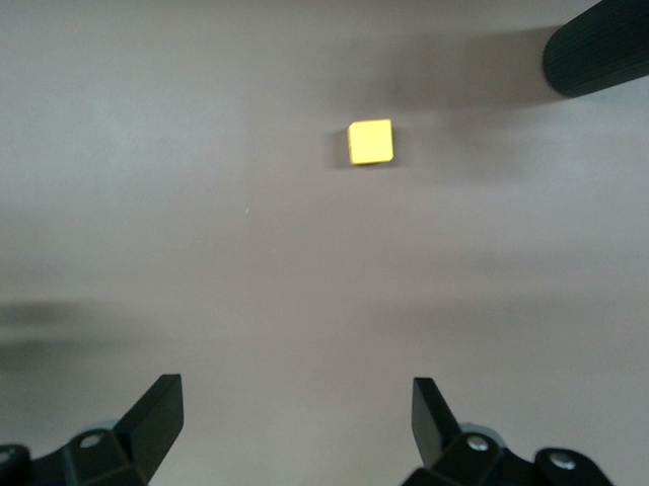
What's the grasp width for the yellow block at column 368, row 136?
[A] 5.2 cm
[B] 3.7 cm
Answer: [A]
